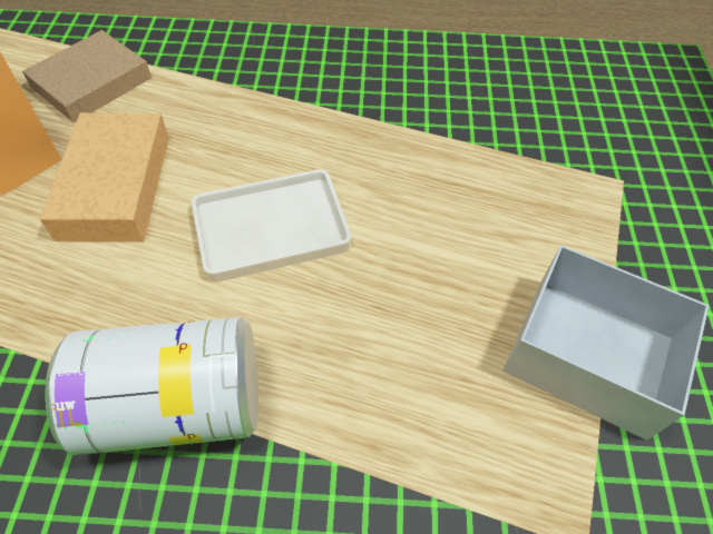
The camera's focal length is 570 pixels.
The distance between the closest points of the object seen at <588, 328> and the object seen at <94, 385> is 170 mm.
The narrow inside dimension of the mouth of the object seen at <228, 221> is 75 mm.
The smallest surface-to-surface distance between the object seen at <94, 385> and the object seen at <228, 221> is 62 mm.
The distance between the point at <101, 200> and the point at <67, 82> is 166 mm.
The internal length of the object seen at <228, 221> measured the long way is 110 mm.
